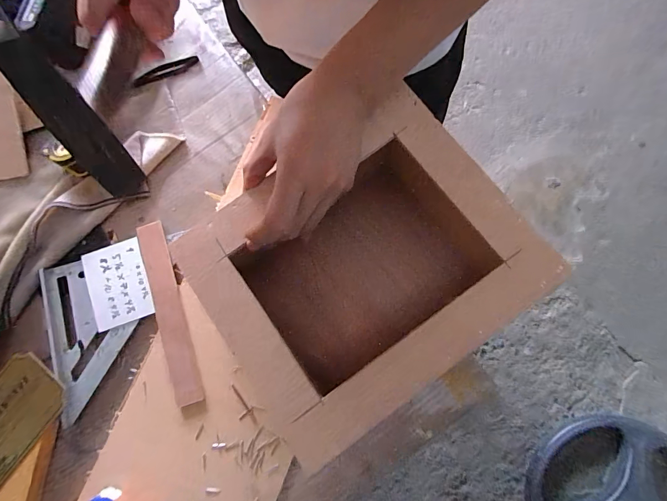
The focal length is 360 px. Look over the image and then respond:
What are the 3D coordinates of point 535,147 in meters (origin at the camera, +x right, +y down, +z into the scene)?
(0.684, -0.347, 1.216)

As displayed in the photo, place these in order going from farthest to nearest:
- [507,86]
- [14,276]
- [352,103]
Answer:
[507,86], [14,276], [352,103]

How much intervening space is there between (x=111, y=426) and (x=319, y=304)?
270mm

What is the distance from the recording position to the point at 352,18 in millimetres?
404

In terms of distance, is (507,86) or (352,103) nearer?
(352,103)

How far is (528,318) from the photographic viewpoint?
1118mm

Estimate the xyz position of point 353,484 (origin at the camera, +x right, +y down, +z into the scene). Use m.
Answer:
(0.021, 0.246, 0.380)

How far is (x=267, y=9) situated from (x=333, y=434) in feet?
1.359

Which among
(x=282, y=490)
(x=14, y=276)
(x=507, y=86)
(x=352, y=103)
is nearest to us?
(x=352, y=103)

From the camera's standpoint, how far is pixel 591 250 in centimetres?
115.7

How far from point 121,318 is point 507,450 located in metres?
1.136

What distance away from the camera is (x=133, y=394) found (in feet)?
1.336

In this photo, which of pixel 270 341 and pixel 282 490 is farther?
pixel 282 490

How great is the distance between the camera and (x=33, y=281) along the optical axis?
0.438 m

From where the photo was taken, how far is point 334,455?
0.265 metres

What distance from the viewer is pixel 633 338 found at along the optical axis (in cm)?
110.9

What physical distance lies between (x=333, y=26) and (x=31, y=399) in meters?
0.535

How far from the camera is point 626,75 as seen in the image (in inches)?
49.29

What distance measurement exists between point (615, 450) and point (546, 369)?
26.0 cm

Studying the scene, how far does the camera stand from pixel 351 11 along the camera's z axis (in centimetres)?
39.5

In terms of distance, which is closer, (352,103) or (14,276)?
(352,103)

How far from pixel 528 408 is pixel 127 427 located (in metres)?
1.098

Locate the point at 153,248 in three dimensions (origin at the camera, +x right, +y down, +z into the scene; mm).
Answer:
(-217, -2, 434)
